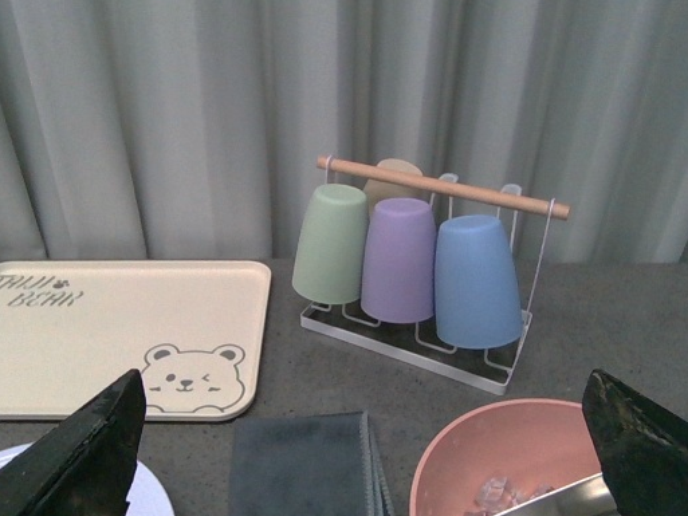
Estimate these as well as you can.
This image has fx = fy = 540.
Which direction along each gripper axis, and how far, to get the fingertips on the pink ice bowl at (510,500)? Answer: Seen from the gripper's frame, the fingertips reach the pink ice bowl at (510,500) by moving 13.2 centimeters right, 26.0 centimeters down and 16.3 centimeters forward.
